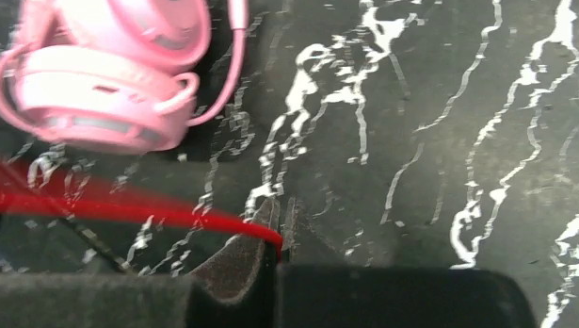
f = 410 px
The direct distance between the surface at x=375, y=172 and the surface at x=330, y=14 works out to 0.114 m.
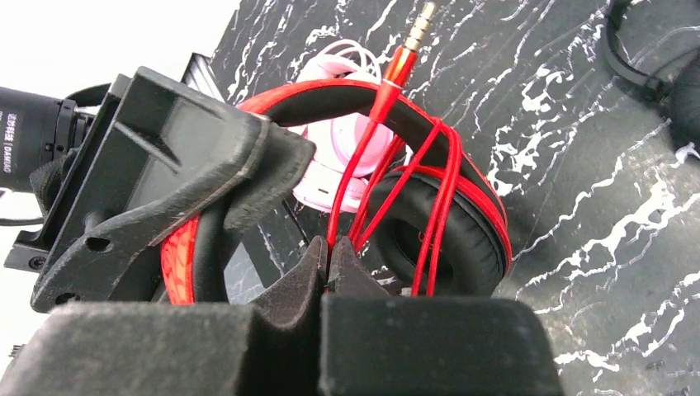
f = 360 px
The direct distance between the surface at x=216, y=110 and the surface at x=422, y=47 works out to 0.365 m.
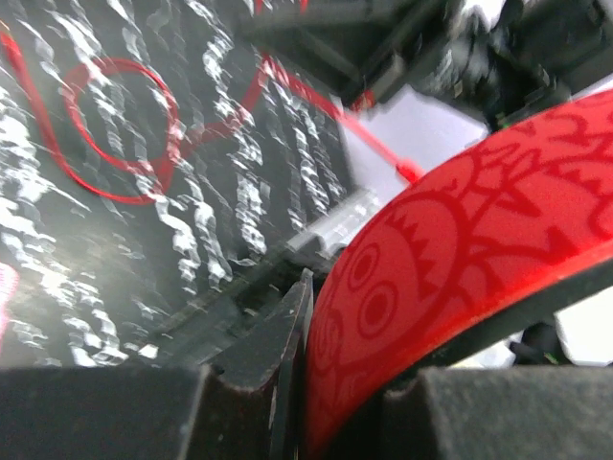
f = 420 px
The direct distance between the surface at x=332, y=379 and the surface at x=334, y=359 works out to 0.003 m.
